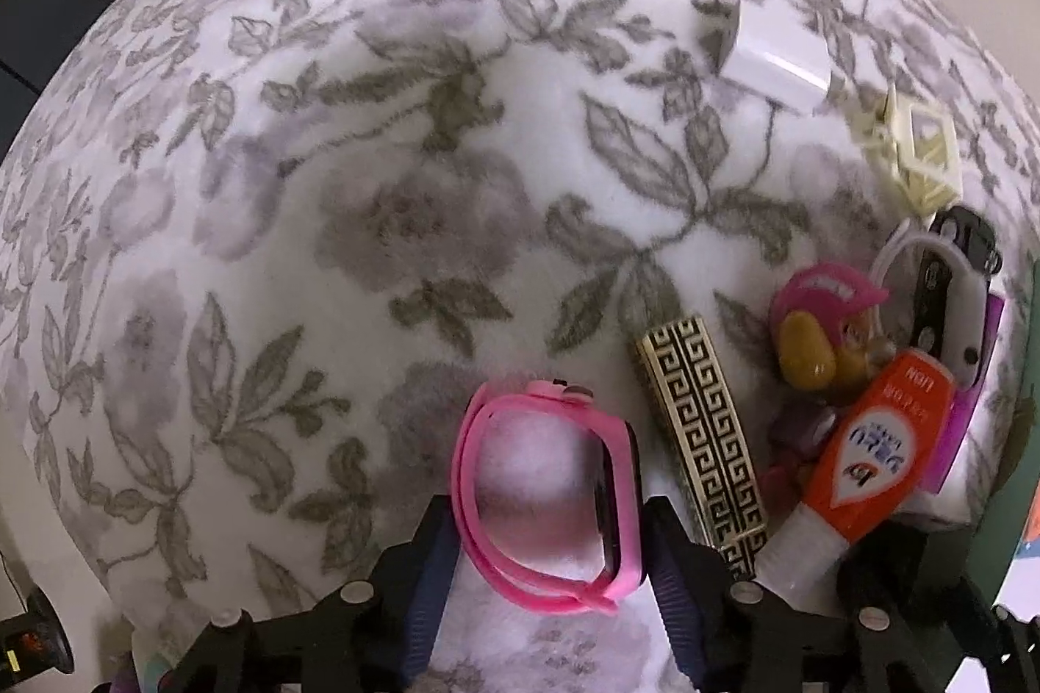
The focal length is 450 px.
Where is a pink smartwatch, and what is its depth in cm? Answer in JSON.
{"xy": [538, 591], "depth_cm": 12.4}
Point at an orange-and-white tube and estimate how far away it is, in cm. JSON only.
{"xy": [872, 462], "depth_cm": 9.0}
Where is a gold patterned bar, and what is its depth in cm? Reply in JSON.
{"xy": [677, 356], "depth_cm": 11.9}
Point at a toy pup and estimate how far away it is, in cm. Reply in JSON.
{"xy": [819, 320], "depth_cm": 10.6}
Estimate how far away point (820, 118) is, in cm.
14.2
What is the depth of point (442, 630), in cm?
12.6
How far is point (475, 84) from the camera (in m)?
0.138
